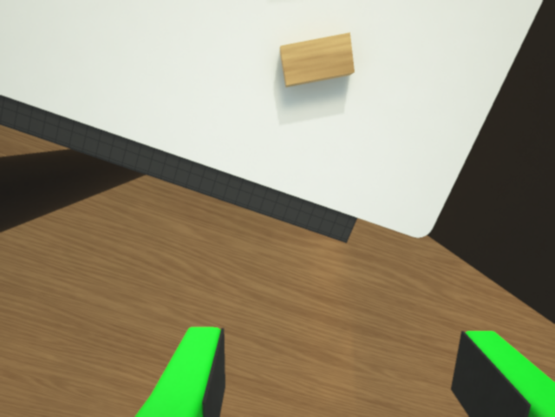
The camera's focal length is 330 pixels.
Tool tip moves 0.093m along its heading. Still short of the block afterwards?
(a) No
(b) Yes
b

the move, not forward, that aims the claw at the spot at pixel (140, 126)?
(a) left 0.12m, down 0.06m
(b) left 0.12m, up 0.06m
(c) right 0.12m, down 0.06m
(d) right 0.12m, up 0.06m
b

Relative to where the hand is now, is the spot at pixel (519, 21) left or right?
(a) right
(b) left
a

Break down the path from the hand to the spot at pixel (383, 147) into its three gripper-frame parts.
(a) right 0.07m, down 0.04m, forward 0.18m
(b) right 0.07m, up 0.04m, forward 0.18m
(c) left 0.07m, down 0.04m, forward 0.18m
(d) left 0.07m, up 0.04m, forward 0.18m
b

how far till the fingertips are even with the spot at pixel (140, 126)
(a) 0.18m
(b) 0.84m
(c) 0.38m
a

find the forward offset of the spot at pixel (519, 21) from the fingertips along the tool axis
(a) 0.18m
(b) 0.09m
a

